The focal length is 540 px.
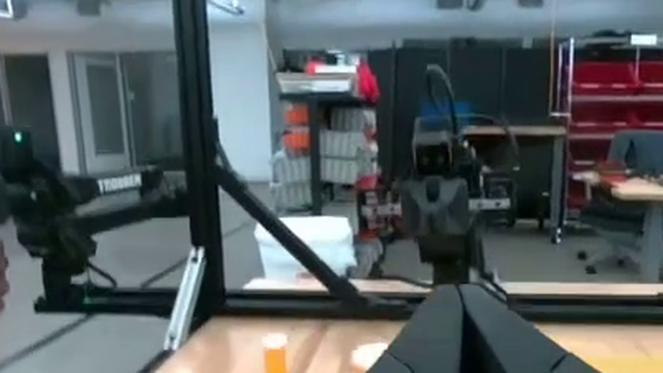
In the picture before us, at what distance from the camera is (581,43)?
4197mm

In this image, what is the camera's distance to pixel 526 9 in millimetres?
4805

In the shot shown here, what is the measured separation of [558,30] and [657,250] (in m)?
2.728

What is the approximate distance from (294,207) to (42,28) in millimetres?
3693

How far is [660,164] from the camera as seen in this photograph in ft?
9.035

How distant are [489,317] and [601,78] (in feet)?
15.322

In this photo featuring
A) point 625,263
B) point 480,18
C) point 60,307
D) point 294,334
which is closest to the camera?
point 294,334

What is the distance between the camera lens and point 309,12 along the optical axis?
512.6 cm

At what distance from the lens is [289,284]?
91.8 centimetres

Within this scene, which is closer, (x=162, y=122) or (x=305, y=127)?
(x=305, y=127)

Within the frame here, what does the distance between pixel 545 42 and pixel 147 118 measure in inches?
143.36

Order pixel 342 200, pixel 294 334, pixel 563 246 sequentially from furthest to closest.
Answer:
pixel 563 246 → pixel 342 200 → pixel 294 334

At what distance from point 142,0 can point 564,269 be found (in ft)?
14.173

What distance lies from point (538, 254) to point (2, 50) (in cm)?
498.4

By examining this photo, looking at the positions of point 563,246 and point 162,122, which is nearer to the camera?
point 563,246

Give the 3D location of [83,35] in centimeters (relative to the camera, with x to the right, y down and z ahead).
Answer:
(-221.0, -135.3, 521.8)

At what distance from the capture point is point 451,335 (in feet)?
0.256

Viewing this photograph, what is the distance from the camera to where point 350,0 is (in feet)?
16.626

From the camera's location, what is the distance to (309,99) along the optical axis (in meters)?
2.758

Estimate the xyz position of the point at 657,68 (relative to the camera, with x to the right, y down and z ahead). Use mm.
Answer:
(2604, -951, 3999)

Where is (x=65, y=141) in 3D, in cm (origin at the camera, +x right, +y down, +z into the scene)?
(-238.6, -40.0, 521.7)

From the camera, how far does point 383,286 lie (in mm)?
882

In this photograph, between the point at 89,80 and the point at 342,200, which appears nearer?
the point at 342,200
